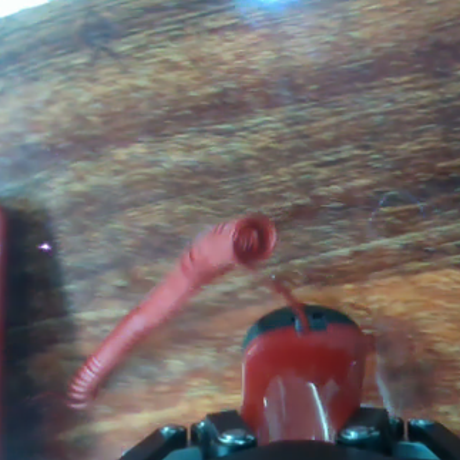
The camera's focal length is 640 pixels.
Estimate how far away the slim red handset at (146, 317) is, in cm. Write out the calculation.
Real size ≈ 15.0 cm
Endpoints: (75, 375), (268, 219)
Size in pixels = √((268 − 75)² + (375 − 219)²) = 248 px
Distance from the camera = focal length × real size / size in pixels = 640 × 15.0 / 248 = 38.7 cm
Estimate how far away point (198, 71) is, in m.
0.36
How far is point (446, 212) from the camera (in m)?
0.35
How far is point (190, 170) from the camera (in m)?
0.36
